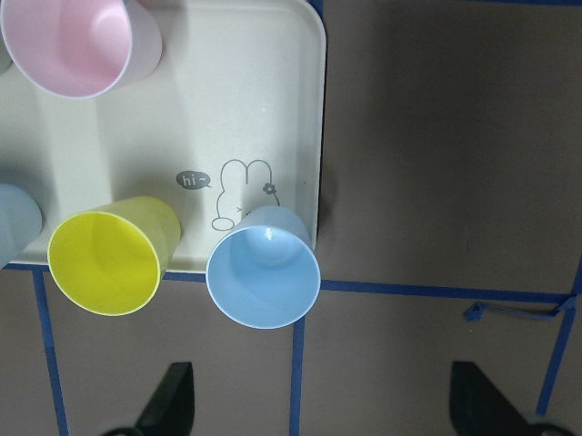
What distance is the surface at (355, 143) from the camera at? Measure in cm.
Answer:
33.2 cm
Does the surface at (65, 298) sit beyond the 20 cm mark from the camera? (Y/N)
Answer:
Y
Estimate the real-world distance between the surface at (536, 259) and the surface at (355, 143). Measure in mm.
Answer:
184 mm
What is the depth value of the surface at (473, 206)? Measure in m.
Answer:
0.344 m
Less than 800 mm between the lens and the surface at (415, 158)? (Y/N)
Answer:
Y
